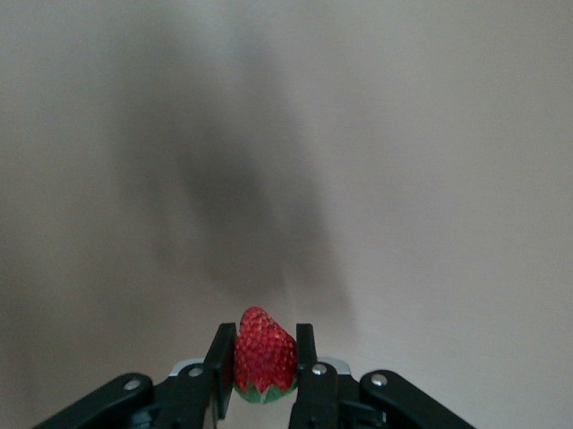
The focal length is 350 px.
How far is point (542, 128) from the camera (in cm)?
20.9
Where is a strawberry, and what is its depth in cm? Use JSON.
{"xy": [265, 349], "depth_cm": 13.5}
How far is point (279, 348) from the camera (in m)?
0.136
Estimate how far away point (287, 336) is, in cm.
14.3
